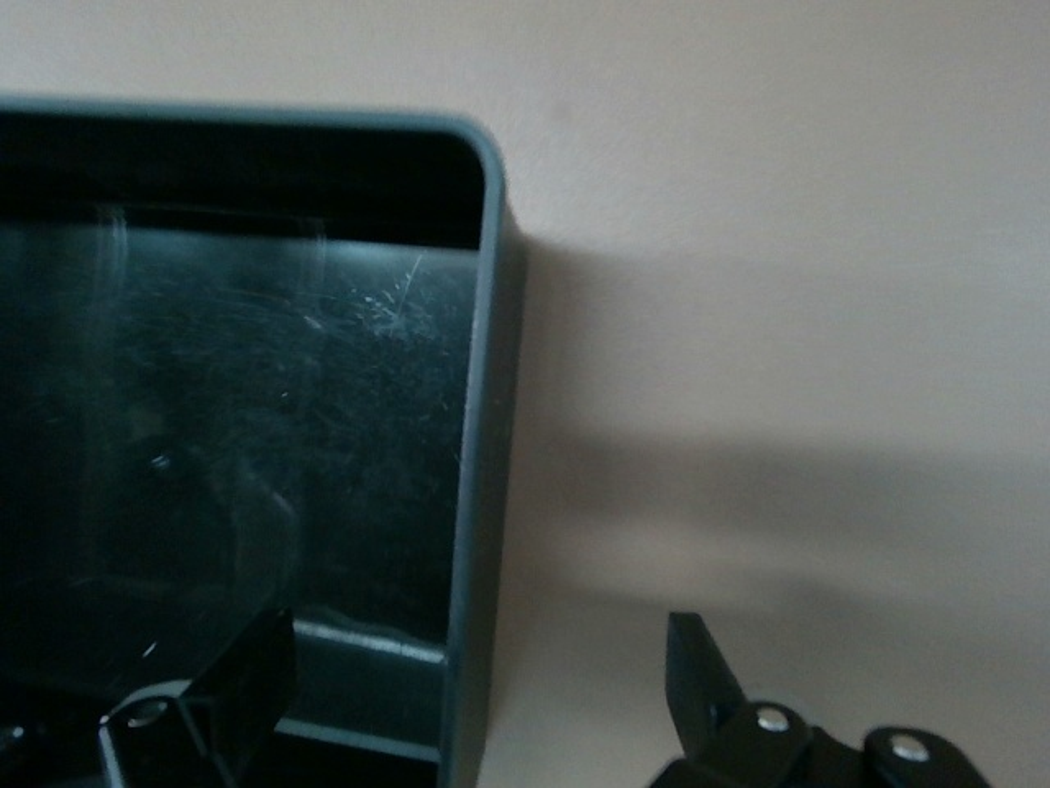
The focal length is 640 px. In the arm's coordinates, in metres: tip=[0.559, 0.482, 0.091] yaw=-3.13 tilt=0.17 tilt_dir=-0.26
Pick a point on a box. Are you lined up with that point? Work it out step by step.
Box: at (260, 307)
Where the gripper would land: (537, 530)
Error right in the image ≈ -0.110 m
Error up in the image ≈ 0.090 m
Image right, in the arm's axes = (cos(yaw), sin(yaw)) = (cos(-3.13), sin(-3.13)) = (-1.000, -0.012)
Image up, in the arm's axes = (-sin(yaw), cos(yaw)) = (0.012, -1.000)
Move = error right · image right + error up · image up = -0.110 · (-1.000, -0.012) + 0.090 · (0.012, -1.000) = (0.111, -0.089) m
Goal = tip + move = (0.559, 0.482) + (0.111, -0.089) = (0.670, 0.393) m
Length of the move = √(0.111² + (-0.089)²) = 0.142 m
Lined up (within 0.02 m)? 0.142 ≥ 0.02, so no
